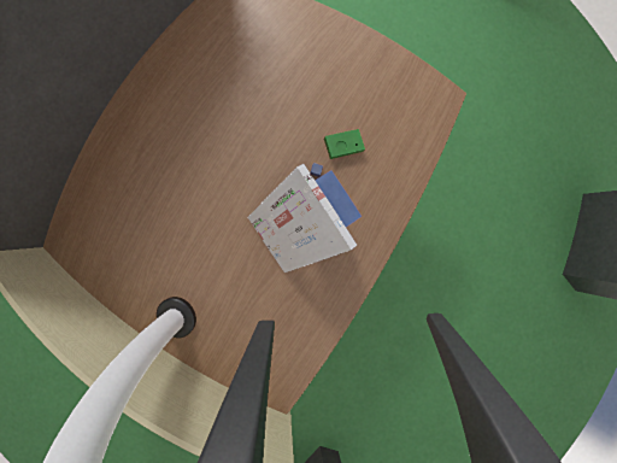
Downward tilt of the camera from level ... 85°
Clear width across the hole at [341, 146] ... 23 millimetres
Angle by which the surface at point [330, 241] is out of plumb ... 31°
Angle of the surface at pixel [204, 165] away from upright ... 90°
